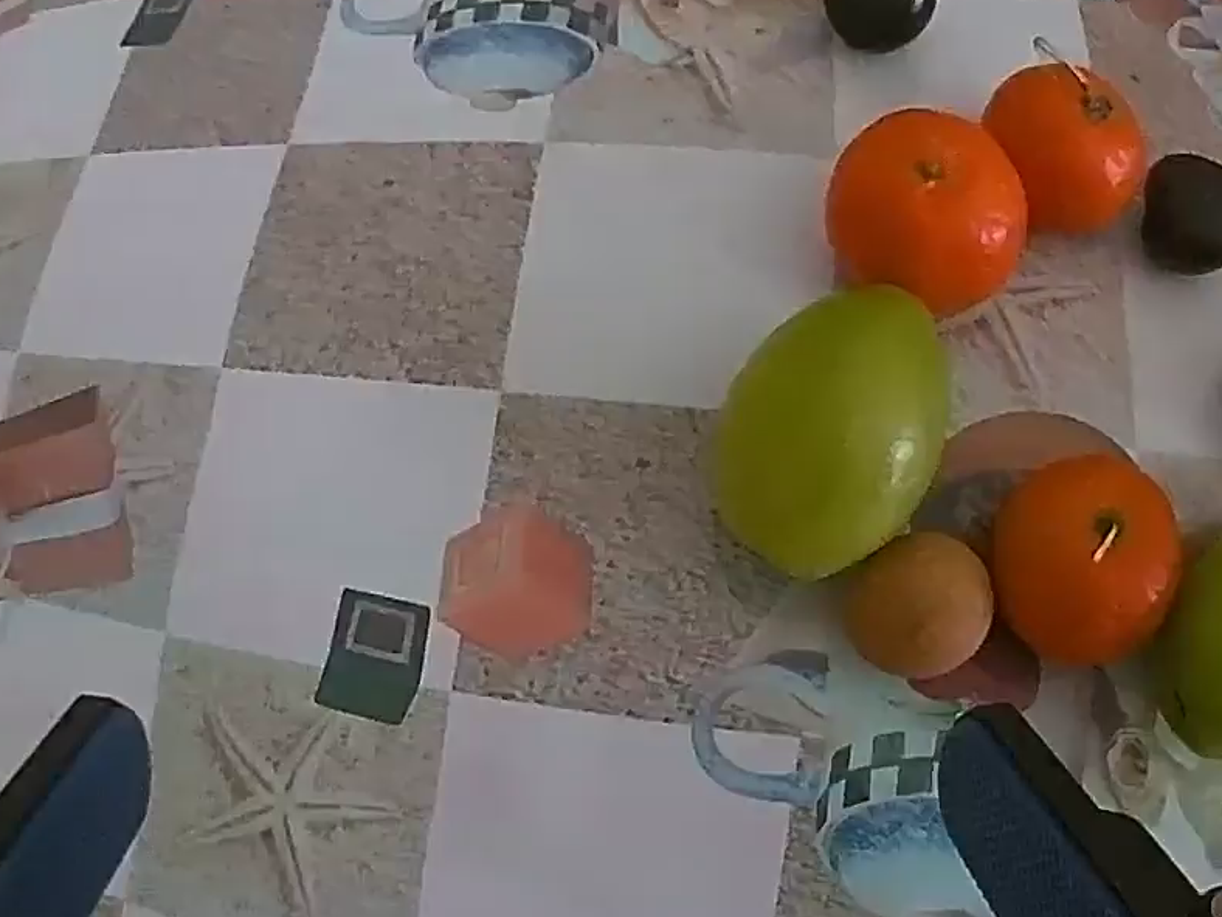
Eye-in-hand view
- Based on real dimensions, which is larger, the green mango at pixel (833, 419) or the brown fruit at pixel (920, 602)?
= green mango
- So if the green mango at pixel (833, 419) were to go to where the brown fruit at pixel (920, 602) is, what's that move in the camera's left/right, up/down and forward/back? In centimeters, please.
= 1.7 right; 3.1 down; 0.2 forward
